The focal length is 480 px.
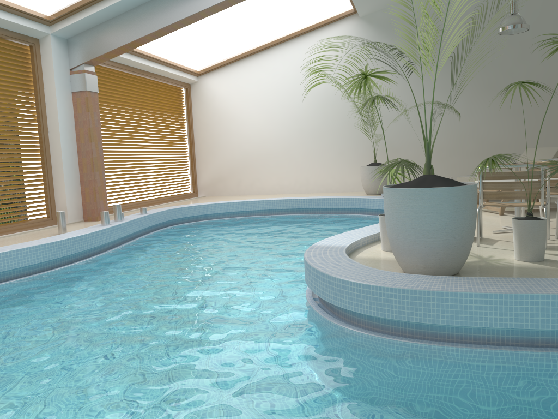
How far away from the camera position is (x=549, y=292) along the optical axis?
2666 millimetres

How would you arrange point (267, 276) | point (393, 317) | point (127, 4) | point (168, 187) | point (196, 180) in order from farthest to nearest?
point (196, 180), point (168, 187), point (127, 4), point (267, 276), point (393, 317)

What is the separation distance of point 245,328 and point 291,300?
699mm

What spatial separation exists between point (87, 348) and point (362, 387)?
179 centimetres

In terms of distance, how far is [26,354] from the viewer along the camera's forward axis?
3.05m

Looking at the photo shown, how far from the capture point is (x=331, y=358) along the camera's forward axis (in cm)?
275

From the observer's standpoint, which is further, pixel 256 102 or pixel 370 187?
pixel 256 102

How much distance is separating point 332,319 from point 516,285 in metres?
1.20

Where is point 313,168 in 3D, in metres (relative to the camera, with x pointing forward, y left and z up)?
(12.18, -0.87, 1.02)

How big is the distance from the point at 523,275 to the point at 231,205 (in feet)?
23.4

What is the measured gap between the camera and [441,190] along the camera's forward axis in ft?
10.5

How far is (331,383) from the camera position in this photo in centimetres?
245

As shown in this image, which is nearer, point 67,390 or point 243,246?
point 67,390

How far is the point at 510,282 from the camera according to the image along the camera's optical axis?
2901 millimetres

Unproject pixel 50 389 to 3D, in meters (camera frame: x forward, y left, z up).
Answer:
(2.54, 1.20, -0.95)

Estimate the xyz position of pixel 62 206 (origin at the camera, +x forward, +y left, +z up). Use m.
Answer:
(8.00, 3.57, 0.05)

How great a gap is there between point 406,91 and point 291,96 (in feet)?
9.17

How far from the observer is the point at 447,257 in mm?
3305

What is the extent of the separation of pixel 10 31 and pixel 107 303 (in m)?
5.30

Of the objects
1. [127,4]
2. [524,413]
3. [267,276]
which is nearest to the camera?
[524,413]

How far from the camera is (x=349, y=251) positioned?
14.4 feet

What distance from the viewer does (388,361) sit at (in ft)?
8.75

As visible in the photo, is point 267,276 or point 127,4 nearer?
point 267,276
